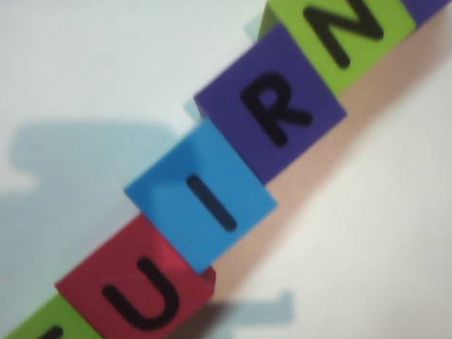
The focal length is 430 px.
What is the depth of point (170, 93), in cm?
23.6
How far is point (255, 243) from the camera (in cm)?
25.4
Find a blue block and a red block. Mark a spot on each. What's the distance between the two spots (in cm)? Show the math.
Blue block: at (201, 195), depth ≈ 19.7 cm
Red block: at (135, 290), depth ≈ 19.8 cm
Difference across the image ≈ 5.3 cm
Depth difference = 19.8 − 19.7 = 0.1 cm
Total distance = √(difference across the image² + depth difference²) = √(5.3² + 0.1²) = 5.3 cm
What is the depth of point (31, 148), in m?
0.231
